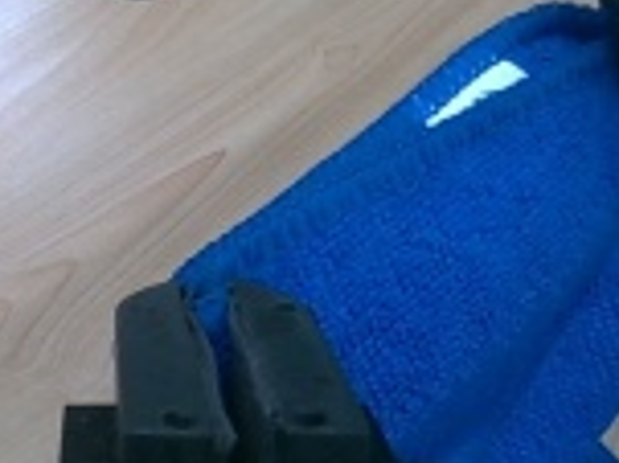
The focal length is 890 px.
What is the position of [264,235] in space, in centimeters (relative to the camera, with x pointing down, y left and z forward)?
(0.1, 0.6, 11.0)

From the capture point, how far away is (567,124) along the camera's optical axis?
154mm

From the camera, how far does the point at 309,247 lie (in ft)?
0.364

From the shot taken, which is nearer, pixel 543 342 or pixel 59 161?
pixel 543 342

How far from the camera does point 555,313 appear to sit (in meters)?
0.136

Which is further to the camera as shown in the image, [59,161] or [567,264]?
[59,161]

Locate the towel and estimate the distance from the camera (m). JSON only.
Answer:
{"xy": [514, 247], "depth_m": 0.132}

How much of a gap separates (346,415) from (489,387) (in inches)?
2.02

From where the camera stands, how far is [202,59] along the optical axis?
35.0 cm

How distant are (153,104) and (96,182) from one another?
4.6 centimetres

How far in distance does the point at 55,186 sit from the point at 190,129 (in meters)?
0.056

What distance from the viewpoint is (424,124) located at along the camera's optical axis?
135mm

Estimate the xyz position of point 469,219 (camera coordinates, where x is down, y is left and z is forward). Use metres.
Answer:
(-0.001, -0.021, 0.129)

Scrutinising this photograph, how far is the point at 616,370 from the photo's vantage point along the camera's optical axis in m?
0.155

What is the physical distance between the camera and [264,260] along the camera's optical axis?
0.356 ft

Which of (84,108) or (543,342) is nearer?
(543,342)

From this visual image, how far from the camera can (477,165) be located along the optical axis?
0.136 meters

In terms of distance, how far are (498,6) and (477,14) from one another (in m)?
0.012
